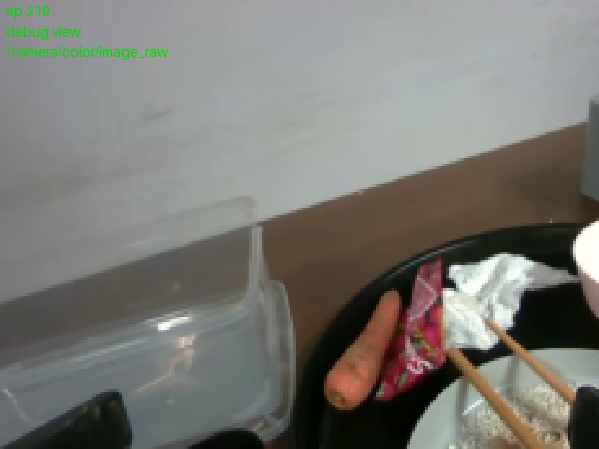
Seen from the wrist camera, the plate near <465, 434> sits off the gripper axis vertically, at 5.6in down.
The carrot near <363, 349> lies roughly 9.0in from the fingertips.
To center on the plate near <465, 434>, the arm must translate right.
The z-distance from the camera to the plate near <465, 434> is 10.6in.
